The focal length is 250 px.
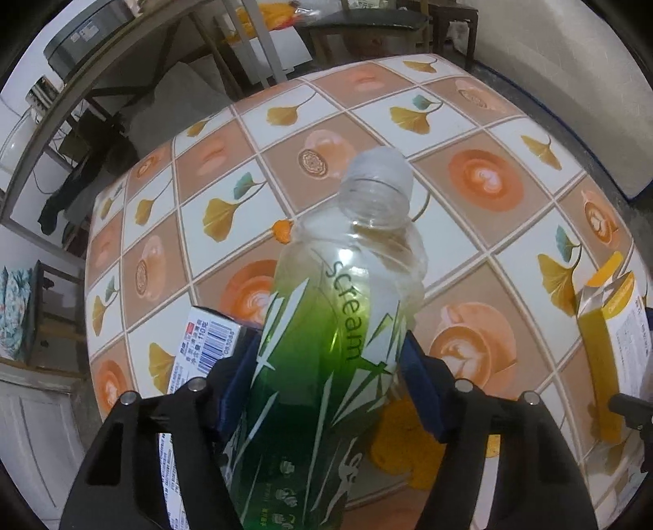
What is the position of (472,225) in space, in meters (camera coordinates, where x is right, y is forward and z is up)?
(0.100, 0.149, 0.033)

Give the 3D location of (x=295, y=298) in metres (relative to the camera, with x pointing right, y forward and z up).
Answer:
(-0.011, 0.091, -0.009)

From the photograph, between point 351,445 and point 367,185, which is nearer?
point 351,445

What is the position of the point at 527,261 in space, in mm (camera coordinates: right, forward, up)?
(138, 131, 8)

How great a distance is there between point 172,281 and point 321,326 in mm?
165

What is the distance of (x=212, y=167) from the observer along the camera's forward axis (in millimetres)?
224

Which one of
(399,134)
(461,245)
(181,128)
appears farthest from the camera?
(181,128)

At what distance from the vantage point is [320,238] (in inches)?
3.84

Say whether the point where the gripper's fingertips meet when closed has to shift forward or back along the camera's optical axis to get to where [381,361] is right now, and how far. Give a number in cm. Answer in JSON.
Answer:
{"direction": "back", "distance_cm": 4.2}

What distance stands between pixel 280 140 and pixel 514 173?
0.21m

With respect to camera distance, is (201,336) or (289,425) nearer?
(289,425)

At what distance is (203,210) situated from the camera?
0.20 meters

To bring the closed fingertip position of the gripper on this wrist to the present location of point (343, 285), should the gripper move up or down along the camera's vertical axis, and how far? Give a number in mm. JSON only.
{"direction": "up", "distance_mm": 31}

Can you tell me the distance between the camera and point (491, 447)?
0.10 metres

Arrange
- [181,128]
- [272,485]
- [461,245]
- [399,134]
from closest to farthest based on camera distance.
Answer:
1. [272,485]
2. [461,245]
3. [399,134]
4. [181,128]

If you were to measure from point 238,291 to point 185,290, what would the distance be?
5.2 cm

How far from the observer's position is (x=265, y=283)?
0.17 meters

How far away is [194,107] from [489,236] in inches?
46.31

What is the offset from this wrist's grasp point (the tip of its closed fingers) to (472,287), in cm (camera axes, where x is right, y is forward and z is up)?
(9.0, 0.6, 2.6)

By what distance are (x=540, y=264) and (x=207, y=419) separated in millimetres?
205

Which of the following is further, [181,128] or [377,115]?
[181,128]

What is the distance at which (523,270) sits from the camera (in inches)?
5.13

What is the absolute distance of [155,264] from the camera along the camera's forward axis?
0.20 metres

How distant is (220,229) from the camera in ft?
0.63

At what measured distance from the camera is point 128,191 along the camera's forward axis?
0.862 ft

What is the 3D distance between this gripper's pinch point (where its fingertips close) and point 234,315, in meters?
0.07

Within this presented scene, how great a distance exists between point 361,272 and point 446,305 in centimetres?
7.7
